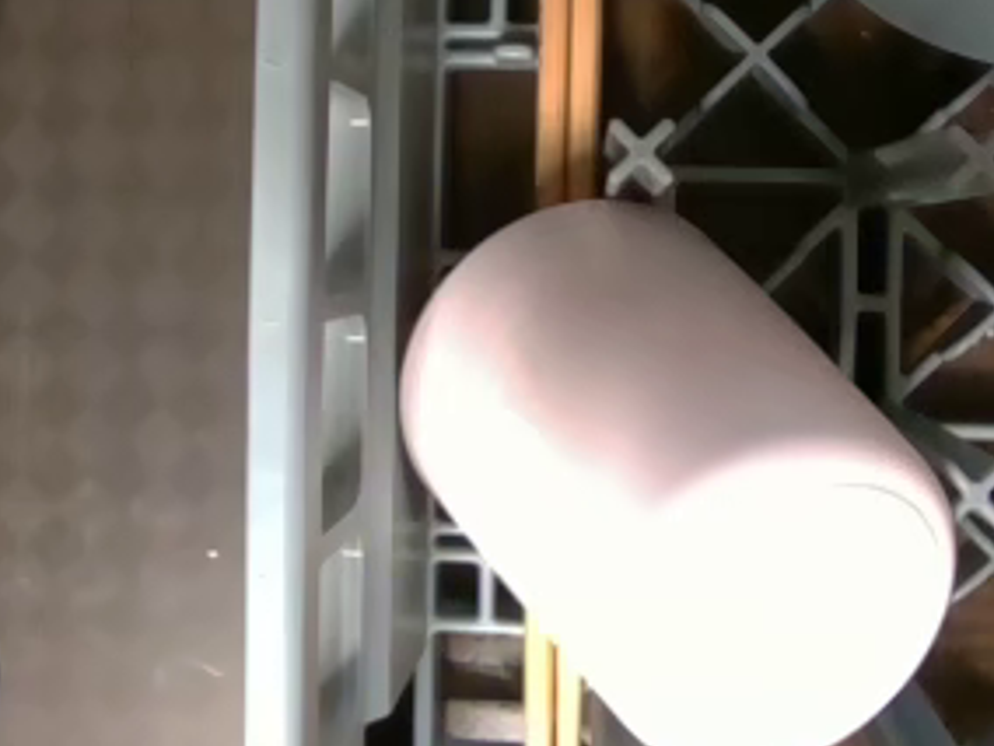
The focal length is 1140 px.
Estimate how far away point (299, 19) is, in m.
0.174
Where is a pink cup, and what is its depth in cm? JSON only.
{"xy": [698, 502], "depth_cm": 15.9}
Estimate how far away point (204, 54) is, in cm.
27.5
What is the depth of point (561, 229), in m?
0.209
